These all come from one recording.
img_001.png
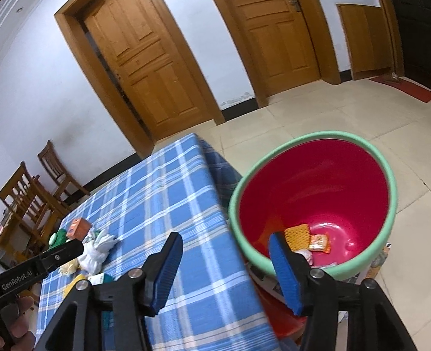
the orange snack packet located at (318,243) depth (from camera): 376 mm
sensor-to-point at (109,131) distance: 1792 mm
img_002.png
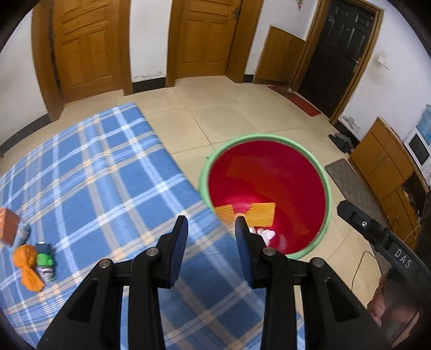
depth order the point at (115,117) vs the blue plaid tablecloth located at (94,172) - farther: the point at (115,117)
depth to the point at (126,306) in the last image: 111 mm
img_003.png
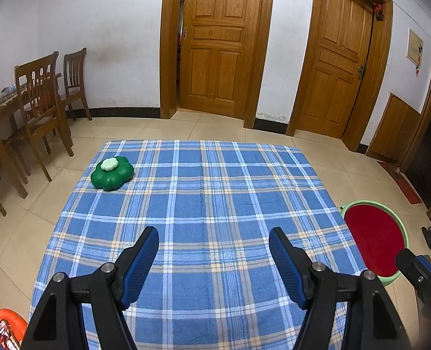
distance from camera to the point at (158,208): 313 mm
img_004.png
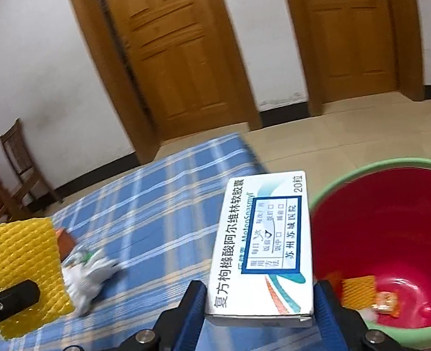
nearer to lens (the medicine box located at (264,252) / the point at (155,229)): the medicine box located at (264,252)
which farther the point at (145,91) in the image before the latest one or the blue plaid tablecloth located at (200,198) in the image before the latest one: the point at (145,91) in the image before the latest one
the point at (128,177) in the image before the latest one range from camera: 352 mm
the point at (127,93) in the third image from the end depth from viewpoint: 1345 mm
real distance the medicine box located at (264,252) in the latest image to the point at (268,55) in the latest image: 1708 mm
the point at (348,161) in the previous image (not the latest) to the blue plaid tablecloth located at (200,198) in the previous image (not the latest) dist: 1942 mm
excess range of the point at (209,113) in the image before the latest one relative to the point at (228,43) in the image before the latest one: 539 mm
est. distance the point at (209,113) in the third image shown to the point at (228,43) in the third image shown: 840 mm
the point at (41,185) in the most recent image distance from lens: 2209 mm
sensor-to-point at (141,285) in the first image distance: 68 mm
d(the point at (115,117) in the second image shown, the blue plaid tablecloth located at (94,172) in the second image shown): 140 mm
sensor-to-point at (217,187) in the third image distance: 364 mm
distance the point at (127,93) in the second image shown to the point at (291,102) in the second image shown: 1931 mm
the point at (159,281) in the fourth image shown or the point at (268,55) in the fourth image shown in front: the point at (159,281) in the fourth image shown
